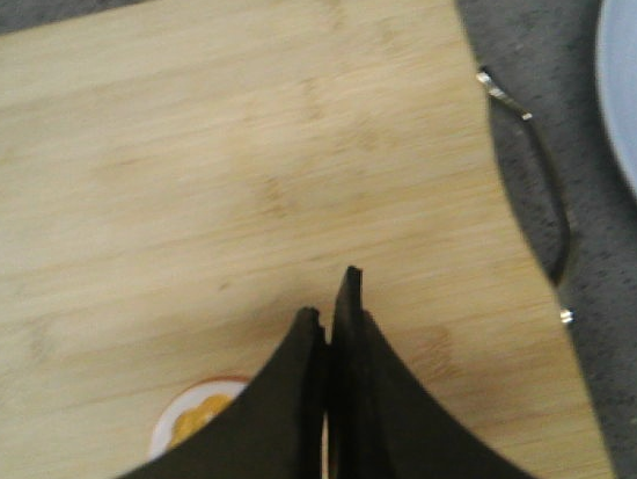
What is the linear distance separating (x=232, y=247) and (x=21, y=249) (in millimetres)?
85

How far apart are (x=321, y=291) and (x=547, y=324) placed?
87 mm

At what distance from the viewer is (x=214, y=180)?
0.765ft

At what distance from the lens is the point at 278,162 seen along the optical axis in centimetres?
23.2

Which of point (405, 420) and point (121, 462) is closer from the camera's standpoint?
point (405, 420)

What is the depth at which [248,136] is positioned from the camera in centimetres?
23.5

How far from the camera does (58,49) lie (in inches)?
9.68

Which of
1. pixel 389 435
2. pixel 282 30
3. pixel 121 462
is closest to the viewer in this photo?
pixel 389 435

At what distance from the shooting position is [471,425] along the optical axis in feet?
0.689

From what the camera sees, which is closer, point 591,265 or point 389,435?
point 389,435

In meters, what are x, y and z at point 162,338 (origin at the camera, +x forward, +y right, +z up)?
(0.224, -0.060, -0.038)

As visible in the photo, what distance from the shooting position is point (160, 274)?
0.228 meters

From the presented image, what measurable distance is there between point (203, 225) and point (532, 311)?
0.133 meters

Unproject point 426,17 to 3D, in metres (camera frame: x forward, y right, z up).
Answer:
(0.237, 0.046, 0.093)

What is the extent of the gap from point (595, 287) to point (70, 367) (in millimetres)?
210

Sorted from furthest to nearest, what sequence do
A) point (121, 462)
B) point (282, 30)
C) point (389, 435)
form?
1. point (282, 30)
2. point (121, 462)
3. point (389, 435)

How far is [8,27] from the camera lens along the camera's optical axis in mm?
266

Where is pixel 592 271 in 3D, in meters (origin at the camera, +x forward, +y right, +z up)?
(0.230, 0.112, -0.013)

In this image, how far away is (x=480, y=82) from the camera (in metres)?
0.230

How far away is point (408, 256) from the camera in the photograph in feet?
0.727

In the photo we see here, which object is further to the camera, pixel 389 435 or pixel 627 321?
pixel 627 321

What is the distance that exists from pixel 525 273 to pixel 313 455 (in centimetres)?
15.6

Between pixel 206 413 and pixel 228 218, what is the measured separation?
0.074m
